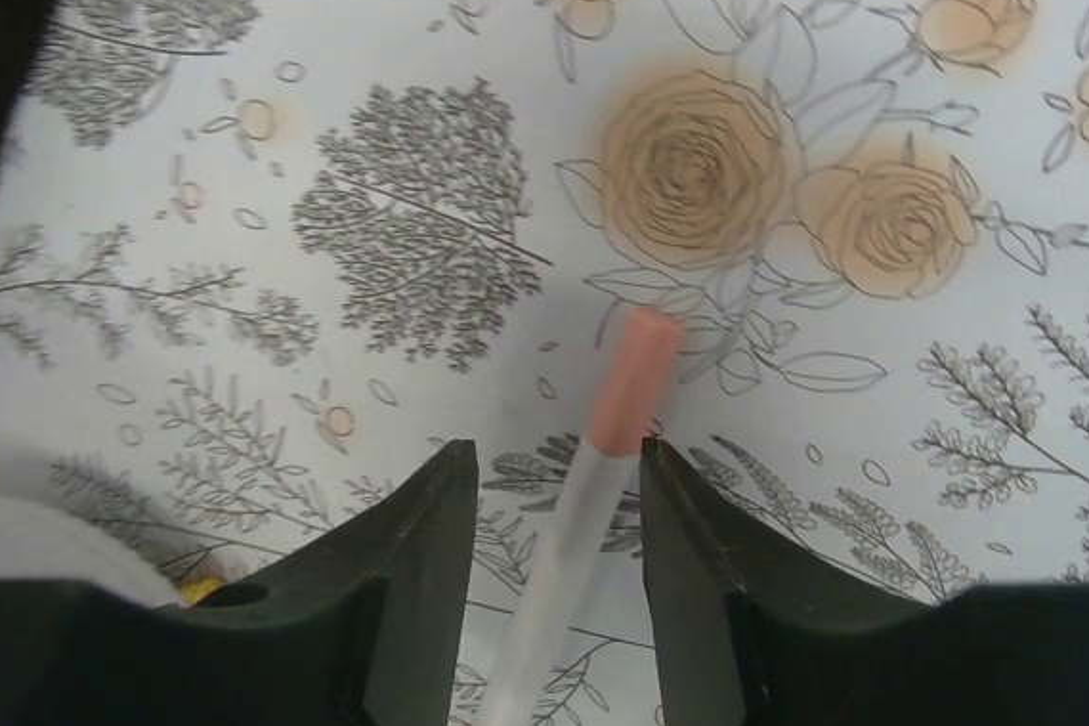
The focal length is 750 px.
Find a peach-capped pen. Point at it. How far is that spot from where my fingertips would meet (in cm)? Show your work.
Where the fingertips would meet: pixel (557, 458), depth: about 14.9 cm
Peach-capped pen: pixel (637, 381), depth: about 15.5 cm
Ahead = object depth - fingertip depth = 15.5 - 14.9 = 0.6 cm
Right of the fingertips: about 1.6 cm
Down from the fingertips: about -1.5 cm
Straight-line distance = sqrt(ahead^2 + right^2 + down^2) = sqrt(0.6^2 + 1.6^2 + (-1.5)^2) = 2.3 cm
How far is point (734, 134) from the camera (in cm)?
14.8
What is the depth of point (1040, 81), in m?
0.135
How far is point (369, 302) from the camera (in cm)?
17.4
